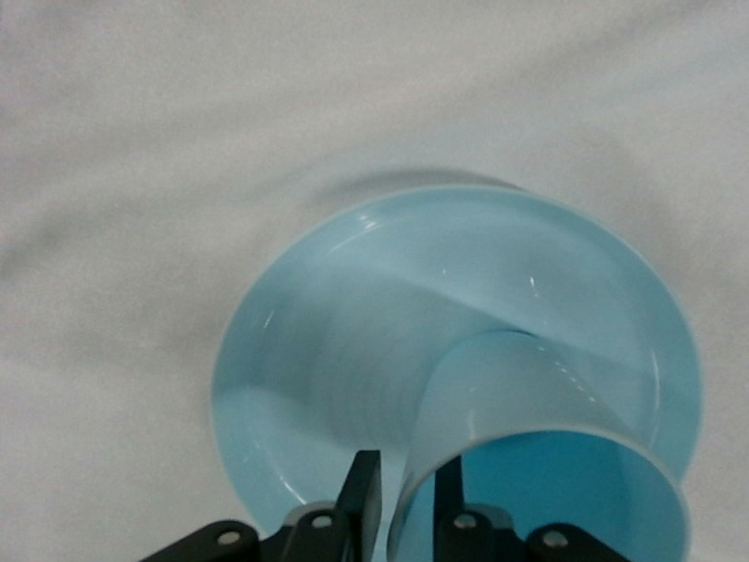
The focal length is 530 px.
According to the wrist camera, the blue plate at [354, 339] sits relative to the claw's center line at 5 cm up.
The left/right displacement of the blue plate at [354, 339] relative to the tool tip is 2 cm to the left.
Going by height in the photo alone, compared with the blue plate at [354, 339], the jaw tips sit lower.
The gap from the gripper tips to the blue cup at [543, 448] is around 6 cm.
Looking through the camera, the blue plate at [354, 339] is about 20 cm away.
